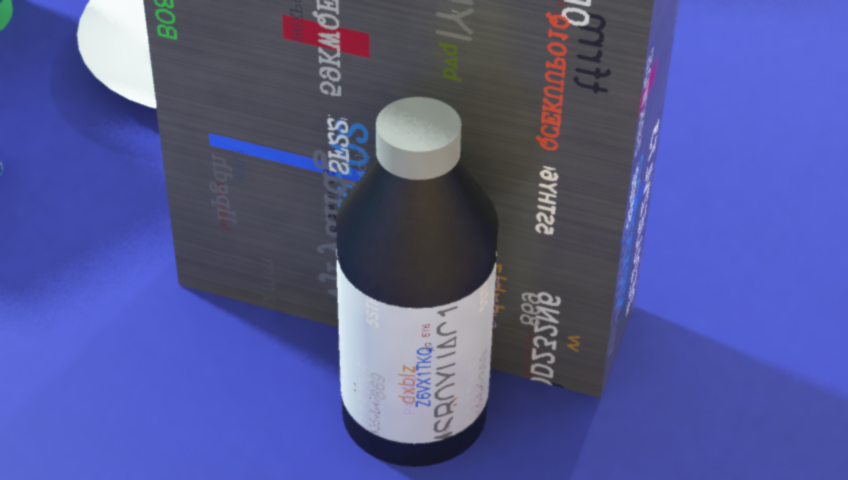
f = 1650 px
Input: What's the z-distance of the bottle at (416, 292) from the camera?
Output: 0.597 metres
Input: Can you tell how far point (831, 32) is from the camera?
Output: 0.882 metres
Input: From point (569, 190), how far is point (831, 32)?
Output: 0.321 metres
